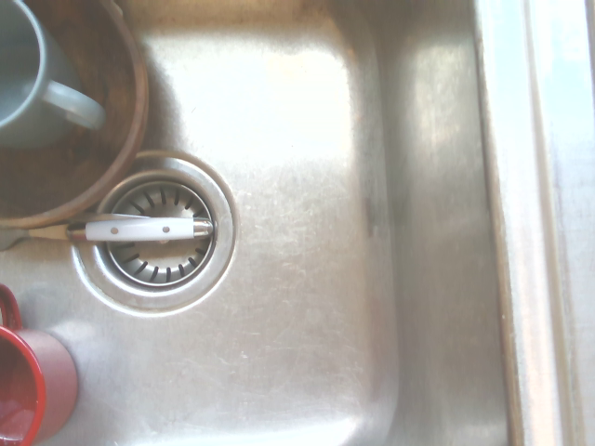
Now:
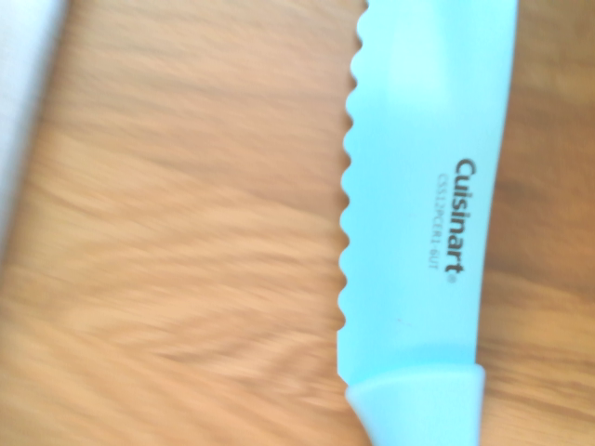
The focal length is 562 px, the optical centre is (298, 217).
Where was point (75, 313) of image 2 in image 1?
out of view
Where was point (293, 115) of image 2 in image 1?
out of view
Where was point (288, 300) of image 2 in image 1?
out of view
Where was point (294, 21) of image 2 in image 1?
out of view
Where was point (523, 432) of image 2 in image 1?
out of view
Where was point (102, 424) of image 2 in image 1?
out of view
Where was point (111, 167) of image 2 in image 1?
out of view
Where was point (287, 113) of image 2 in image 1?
out of view
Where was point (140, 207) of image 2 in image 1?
out of view
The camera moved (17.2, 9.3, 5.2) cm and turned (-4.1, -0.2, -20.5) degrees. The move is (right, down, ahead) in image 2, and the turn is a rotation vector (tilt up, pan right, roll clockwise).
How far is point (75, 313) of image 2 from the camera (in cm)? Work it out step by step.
In image 1: out of view, so can't triangulate
Estimated depth ≈ 16.4 cm
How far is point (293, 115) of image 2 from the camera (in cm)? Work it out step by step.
In image 1: out of view, so can't triangulate
Estimated depth ≈ 16.1 cm
